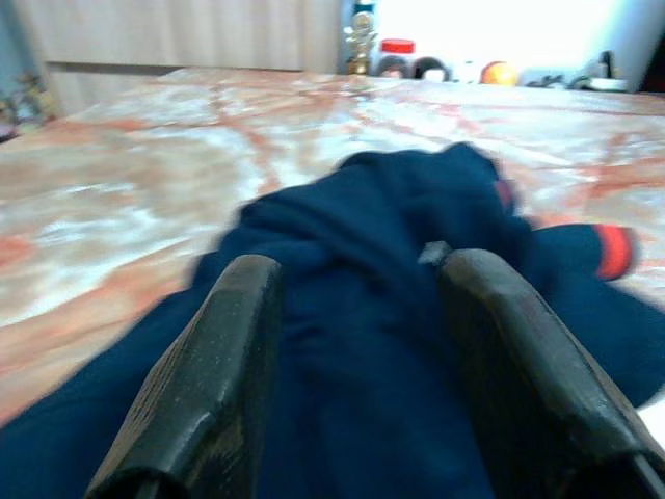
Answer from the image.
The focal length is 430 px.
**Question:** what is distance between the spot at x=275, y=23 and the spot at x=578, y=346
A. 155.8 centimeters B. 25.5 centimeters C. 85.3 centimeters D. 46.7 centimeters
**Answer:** C

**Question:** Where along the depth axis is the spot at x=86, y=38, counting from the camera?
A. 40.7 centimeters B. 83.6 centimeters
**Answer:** B

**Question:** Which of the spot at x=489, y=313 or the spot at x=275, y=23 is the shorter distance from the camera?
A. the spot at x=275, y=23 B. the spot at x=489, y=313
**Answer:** B

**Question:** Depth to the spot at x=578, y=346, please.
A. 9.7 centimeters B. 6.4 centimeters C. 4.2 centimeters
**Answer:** B

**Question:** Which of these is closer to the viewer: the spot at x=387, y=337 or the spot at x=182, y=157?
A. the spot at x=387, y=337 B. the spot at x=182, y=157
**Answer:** A

